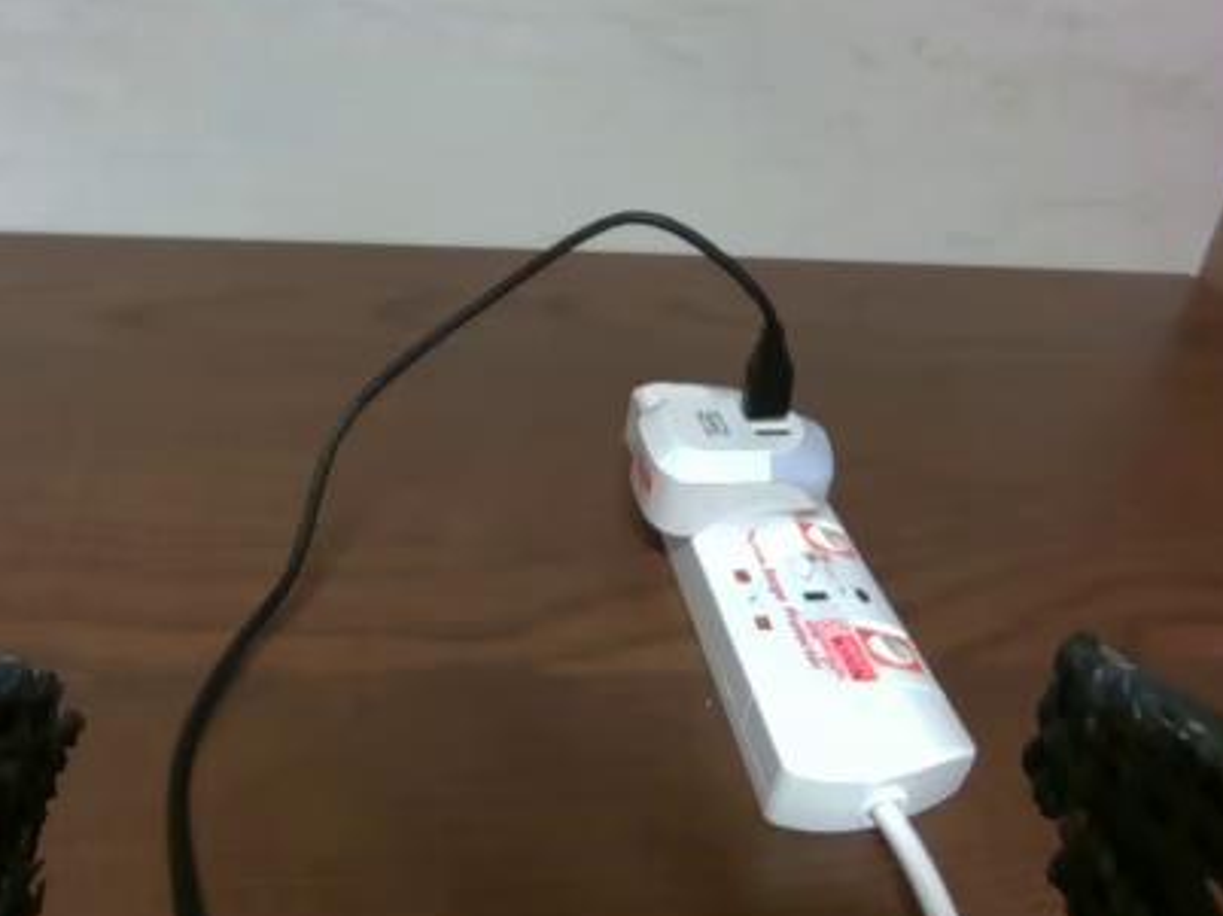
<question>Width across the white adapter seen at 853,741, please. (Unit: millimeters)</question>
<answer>62 mm.</answer>
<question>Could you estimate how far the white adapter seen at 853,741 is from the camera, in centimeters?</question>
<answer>27.6 cm.</answer>
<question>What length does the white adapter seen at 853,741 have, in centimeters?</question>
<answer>15.8 cm.</answer>
